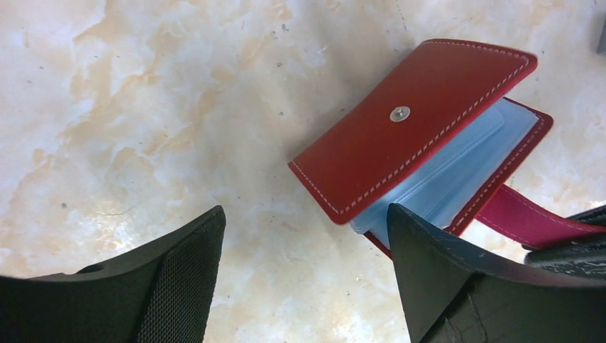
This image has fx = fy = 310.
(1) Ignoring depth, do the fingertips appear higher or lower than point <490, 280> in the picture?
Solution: higher
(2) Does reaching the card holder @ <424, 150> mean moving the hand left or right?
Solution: right
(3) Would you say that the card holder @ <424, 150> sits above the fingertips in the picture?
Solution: yes
